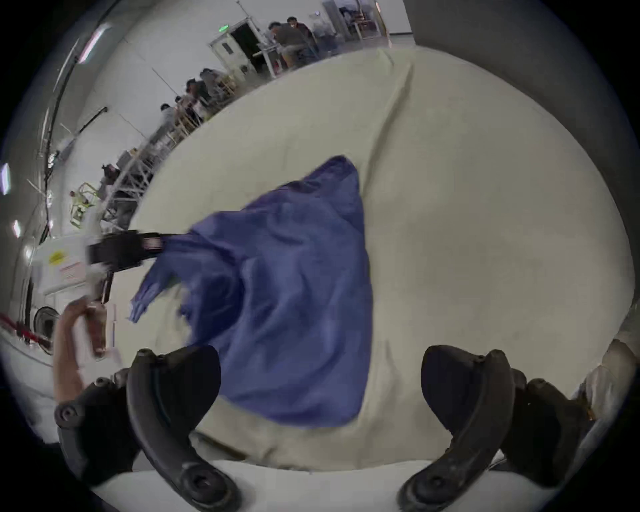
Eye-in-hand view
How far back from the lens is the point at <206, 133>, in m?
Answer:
0.734m
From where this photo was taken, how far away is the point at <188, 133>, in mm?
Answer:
3268mm
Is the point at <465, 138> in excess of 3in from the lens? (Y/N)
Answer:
Y
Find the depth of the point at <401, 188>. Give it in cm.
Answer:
21.4cm
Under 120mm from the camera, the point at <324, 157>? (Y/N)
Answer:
N
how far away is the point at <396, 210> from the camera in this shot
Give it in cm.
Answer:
20.6cm
